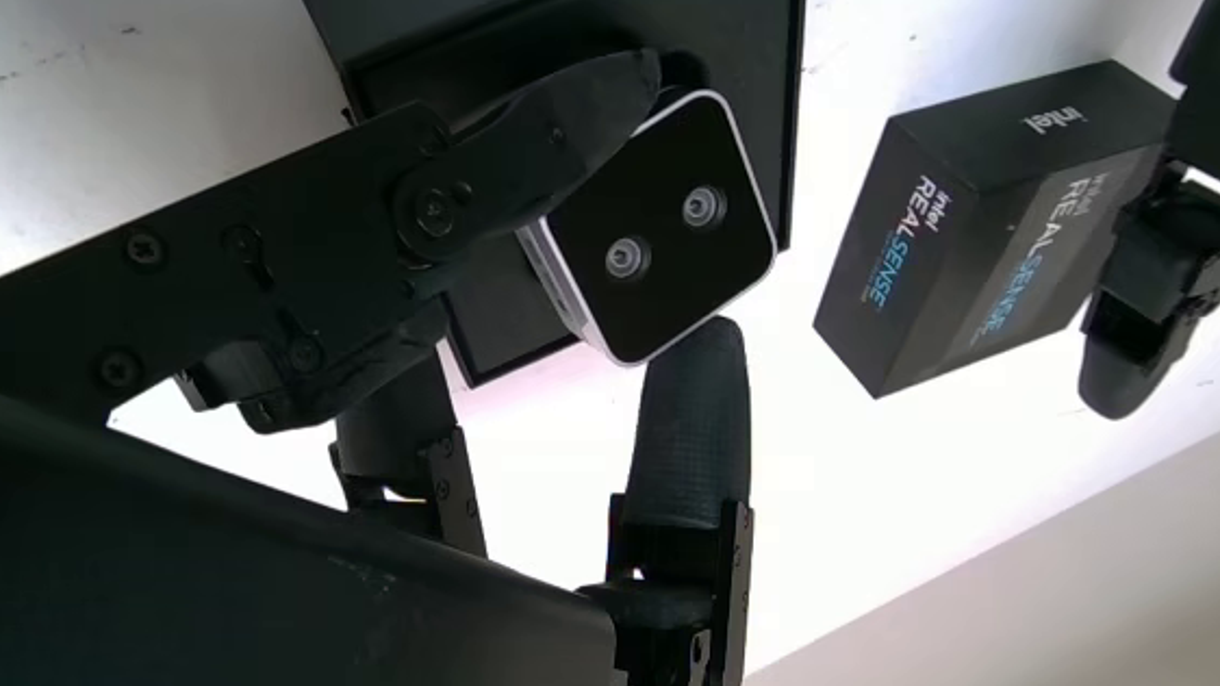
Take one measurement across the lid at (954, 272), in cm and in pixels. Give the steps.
True span ≈ 10.8 cm
Opposite edges: (890, 393), (1062, 72)
Apparent span = √((1062 − 890)² + (393 − 72)²) = 364 px
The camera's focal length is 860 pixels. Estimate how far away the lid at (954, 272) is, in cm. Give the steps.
Depth = focal length × true span ÷ apparent span = 860 × 10.8 ÷ 364 = 25.5 cm
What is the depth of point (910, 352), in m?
0.270
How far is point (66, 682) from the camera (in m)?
0.052
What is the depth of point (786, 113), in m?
0.172
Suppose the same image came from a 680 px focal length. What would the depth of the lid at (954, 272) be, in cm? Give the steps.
Depth = focal length × true span ÷ apparent span = 680 × 10.8 ÷ 364 = 20.2 cm
